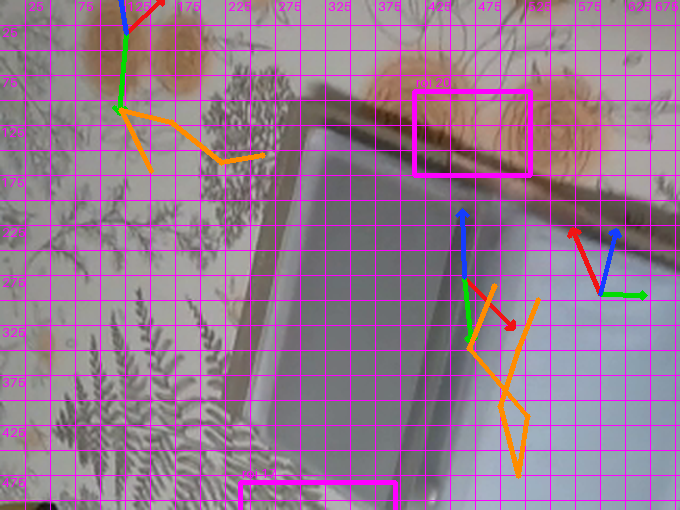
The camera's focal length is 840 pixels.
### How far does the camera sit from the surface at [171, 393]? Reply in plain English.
It's about 310 millimetres away.

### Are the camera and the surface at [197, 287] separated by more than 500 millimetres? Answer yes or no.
no

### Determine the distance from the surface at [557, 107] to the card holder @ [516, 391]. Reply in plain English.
Roughly 69 millimetres.

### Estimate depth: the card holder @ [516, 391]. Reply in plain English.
Its depth is about 199 millimetres.

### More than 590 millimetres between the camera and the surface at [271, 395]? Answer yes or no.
no

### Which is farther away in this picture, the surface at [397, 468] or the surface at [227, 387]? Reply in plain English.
My answer is the surface at [227, 387].

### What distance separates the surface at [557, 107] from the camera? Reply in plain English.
The depth is 196 millimetres.

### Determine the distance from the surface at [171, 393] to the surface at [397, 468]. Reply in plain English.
Approximately 115 millimetres.

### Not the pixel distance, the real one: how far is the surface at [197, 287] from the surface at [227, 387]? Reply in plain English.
It comes to 42 millimetres.

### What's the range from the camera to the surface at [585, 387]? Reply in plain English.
Roughly 187 millimetres.

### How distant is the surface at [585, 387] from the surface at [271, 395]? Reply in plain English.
102 millimetres

